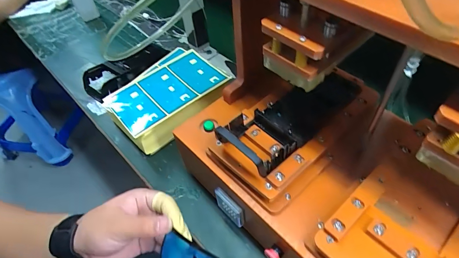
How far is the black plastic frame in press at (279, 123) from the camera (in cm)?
40.3
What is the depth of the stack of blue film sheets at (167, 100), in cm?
62.9
